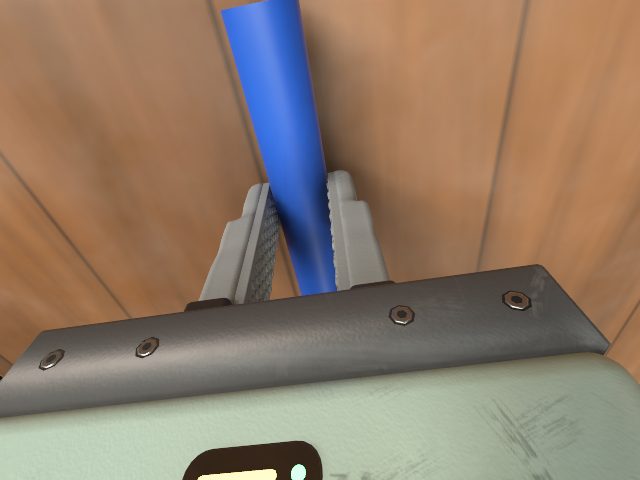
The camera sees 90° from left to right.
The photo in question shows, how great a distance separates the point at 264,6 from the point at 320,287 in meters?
0.12

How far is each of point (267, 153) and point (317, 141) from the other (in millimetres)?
20

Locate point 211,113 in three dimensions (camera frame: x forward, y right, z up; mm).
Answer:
(145, -49, 57)

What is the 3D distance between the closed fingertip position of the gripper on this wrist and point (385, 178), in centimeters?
4.6

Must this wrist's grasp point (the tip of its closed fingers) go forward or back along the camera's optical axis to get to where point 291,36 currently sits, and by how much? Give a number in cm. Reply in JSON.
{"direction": "back", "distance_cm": 4.9}

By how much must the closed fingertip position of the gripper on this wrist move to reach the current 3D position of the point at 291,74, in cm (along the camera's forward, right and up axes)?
(-4.4, -0.1, 3.4)

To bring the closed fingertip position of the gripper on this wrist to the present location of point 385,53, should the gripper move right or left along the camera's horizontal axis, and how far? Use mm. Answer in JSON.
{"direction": "right", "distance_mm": 35}

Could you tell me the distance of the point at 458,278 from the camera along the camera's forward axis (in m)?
0.07

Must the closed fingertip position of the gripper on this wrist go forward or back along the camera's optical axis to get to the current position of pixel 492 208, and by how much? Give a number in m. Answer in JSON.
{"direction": "forward", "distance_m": 0.028}

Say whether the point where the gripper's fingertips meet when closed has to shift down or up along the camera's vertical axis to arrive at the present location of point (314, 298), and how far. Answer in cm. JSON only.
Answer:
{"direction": "down", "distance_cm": 3.3}

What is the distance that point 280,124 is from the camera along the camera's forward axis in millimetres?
114

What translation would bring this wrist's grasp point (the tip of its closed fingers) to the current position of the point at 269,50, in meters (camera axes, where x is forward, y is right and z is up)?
(-0.050, -0.008, 0.039)

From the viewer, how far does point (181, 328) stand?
0.07m

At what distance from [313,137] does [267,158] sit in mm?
20

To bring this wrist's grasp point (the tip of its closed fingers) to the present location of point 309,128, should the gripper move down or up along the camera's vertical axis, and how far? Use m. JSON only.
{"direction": "up", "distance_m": 0.021}

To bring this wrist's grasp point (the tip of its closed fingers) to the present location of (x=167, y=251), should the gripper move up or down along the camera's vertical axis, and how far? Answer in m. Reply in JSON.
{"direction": "down", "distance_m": 0.028}

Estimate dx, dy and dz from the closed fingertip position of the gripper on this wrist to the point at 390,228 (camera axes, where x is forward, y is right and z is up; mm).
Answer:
(34, 49, -14)

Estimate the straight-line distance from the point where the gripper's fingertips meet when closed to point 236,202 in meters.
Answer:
0.04

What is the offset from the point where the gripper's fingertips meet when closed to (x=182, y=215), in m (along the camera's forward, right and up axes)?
(0.026, -0.068, -0.007)

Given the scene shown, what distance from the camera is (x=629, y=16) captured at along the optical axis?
0.415 feet
